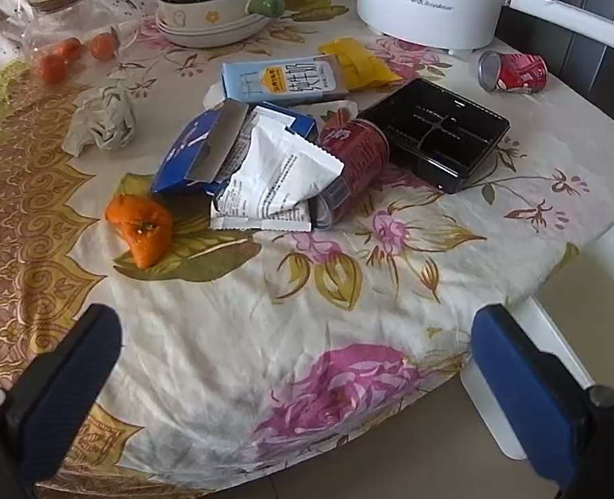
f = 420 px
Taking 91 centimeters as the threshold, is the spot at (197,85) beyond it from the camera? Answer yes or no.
no
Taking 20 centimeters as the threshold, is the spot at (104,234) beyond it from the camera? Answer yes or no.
yes
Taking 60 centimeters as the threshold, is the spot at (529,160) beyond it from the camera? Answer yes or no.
no
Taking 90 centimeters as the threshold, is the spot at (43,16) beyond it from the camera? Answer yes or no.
no
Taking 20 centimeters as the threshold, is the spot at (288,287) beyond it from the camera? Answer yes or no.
yes
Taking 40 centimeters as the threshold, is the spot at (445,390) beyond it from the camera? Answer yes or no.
yes
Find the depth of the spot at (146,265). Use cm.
29.7
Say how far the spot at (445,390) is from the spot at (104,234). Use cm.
48.0
